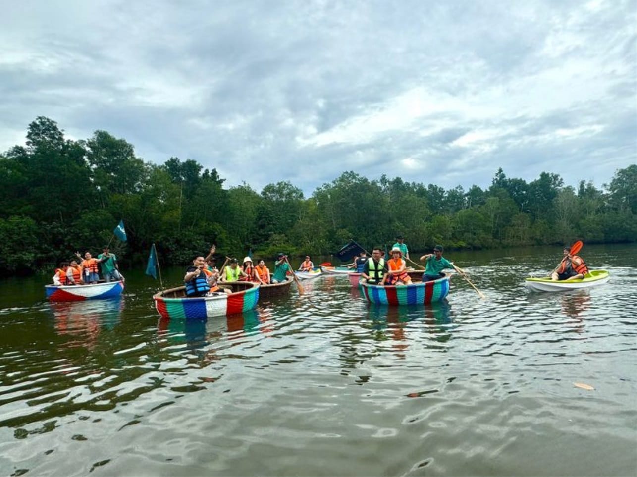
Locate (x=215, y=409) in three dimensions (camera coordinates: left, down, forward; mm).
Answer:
(1229, 2049, 4777)

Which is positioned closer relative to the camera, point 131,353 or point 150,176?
point 131,353

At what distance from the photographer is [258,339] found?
27.1 feet

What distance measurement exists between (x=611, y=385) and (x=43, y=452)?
652 cm

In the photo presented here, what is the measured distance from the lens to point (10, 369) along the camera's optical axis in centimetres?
670

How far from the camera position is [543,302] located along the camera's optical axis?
11.4 meters

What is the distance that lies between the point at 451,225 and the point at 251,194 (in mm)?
34911

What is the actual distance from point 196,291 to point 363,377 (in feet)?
21.3

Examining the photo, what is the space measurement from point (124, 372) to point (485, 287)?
13.1 m

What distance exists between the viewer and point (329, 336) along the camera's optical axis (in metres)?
8.20

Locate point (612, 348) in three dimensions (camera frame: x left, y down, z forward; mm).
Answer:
(-4860, 1815, 6594)

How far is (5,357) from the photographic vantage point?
295 inches

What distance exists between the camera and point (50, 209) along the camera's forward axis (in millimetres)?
38906

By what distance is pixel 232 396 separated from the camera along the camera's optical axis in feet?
17.0

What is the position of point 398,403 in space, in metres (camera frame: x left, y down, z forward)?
(-0.94, 1.96, 4.75)

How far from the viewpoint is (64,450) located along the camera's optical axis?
394 centimetres

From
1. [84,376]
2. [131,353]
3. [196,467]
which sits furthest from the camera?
[131,353]

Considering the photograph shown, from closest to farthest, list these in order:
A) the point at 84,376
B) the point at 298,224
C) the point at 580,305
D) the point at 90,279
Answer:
1. the point at 84,376
2. the point at 580,305
3. the point at 90,279
4. the point at 298,224

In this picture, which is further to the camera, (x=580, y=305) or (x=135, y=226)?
(x=135, y=226)

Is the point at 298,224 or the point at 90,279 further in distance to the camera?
the point at 298,224

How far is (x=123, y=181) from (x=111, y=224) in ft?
38.6

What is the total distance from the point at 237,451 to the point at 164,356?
3853mm

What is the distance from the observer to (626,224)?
65.2m
